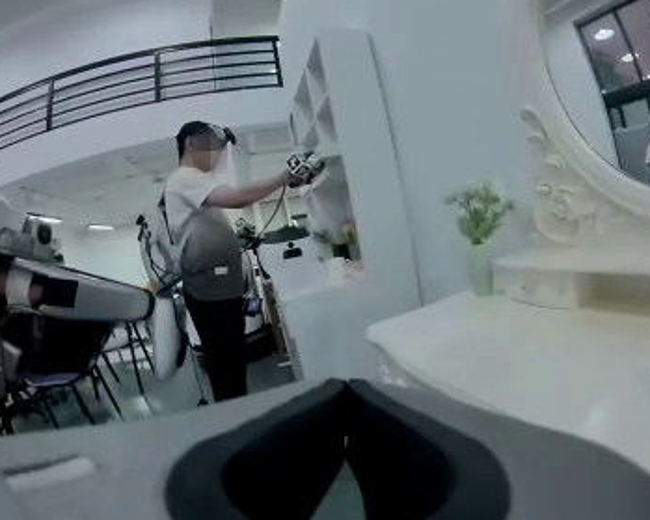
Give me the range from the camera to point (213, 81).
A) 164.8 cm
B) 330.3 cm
B

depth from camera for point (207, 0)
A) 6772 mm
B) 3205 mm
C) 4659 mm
B

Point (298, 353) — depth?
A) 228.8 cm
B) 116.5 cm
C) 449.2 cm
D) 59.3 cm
B

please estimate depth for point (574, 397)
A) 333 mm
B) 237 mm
B

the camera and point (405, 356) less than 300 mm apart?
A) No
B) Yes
A

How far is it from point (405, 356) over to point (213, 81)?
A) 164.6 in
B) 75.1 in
A

